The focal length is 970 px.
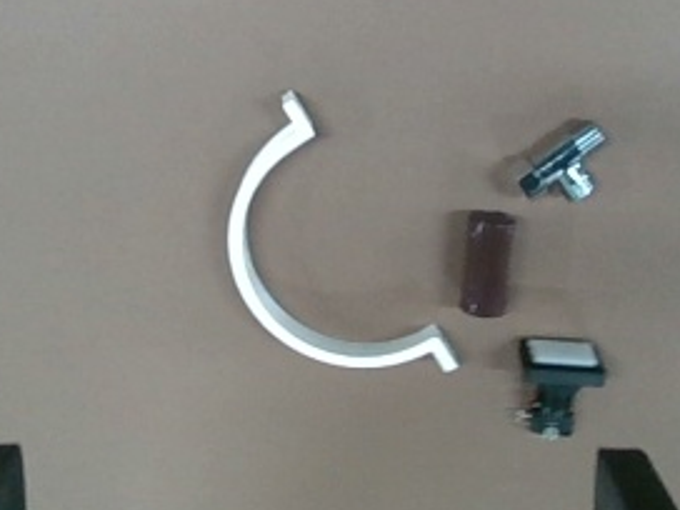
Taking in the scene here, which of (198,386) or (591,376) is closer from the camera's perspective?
(591,376)

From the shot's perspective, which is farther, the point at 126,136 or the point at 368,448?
the point at 368,448

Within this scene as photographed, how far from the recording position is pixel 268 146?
582mm

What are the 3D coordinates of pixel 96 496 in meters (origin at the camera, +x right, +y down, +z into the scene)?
(-0.163, 0.159, 0.675)

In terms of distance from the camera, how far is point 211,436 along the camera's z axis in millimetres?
660

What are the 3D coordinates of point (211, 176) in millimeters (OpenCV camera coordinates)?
(-80, -50, 604)

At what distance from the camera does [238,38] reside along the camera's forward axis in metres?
0.576

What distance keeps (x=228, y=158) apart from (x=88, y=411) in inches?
7.69

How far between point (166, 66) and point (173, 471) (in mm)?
270

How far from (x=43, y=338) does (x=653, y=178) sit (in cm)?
40.2

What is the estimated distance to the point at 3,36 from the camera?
57.9cm

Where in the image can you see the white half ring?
(276,316)

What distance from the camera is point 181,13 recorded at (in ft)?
1.878

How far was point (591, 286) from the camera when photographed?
62.1 centimetres

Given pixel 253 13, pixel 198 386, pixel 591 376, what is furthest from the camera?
pixel 198 386

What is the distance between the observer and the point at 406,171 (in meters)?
0.600

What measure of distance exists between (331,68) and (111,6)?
137 mm

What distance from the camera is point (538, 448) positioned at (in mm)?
658
